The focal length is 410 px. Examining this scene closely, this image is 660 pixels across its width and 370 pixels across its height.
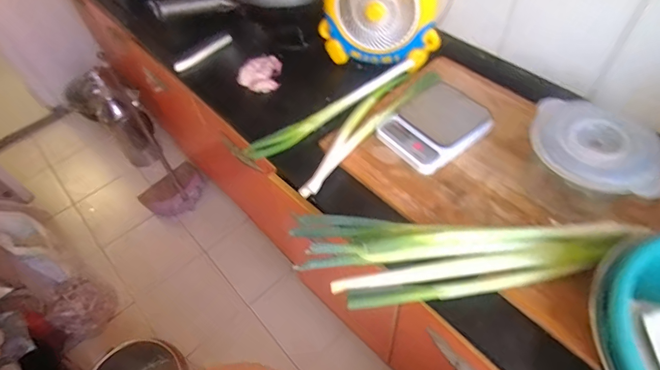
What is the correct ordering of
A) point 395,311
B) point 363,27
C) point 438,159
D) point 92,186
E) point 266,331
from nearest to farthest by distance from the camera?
point 438,159 < point 363,27 < point 395,311 < point 266,331 < point 92,186

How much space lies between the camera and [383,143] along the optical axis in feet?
2.645

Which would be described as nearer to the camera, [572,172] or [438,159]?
[572,172]

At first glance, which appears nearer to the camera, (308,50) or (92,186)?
(308,50)

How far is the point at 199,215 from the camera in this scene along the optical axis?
1687 millimetres

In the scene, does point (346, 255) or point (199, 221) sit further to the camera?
point (199, 221)

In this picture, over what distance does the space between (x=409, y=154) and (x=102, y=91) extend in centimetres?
154.6

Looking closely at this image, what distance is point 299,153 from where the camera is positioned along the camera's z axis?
1192 mm

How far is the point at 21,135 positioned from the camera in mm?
2068

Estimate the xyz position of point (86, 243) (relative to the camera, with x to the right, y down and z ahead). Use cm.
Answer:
(-112.4, 26.9, 188.6)

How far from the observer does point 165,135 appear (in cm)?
187.3

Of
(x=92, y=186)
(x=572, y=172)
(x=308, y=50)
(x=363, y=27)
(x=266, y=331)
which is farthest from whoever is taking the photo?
(x=92, y=186)

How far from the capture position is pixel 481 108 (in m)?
0.807

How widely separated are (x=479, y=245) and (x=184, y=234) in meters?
1.324

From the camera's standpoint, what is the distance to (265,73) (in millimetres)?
968

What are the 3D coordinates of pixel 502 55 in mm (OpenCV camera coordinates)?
(364, -274, 861)

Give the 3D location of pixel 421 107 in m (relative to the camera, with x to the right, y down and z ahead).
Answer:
(0.185, -0.156, 0.820)

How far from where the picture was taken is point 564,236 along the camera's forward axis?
24.23 inches

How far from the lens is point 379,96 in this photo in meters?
0.890

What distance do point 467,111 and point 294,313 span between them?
979mm

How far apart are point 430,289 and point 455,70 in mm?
506

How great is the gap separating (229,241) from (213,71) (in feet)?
2.501

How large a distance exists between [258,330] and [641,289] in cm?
123.8
